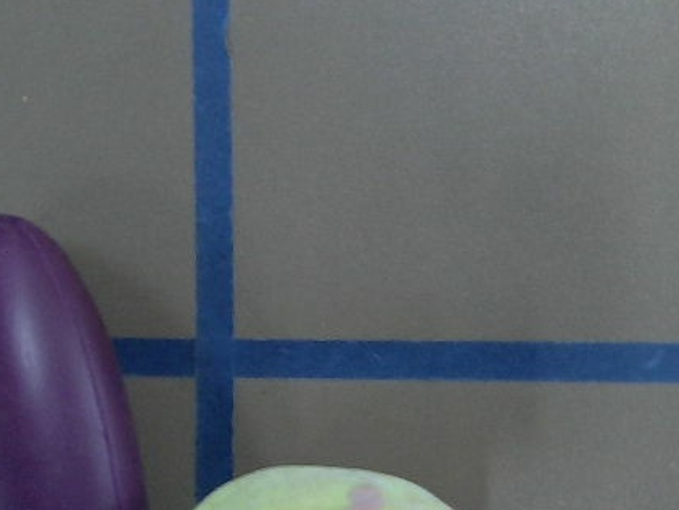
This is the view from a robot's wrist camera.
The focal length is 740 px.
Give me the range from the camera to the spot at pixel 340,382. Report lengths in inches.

Roughly 7.5 inches.

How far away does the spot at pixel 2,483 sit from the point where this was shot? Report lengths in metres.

I'd say 0.154 metres.

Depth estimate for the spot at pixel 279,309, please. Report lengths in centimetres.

Around 19.2 centimetres.

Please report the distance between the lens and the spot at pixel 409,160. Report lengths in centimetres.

Somewhere near 19.2 centimetres.

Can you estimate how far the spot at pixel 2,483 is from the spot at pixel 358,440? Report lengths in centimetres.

My estimate is 8.4 centimetres.

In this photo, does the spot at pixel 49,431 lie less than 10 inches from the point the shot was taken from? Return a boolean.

true

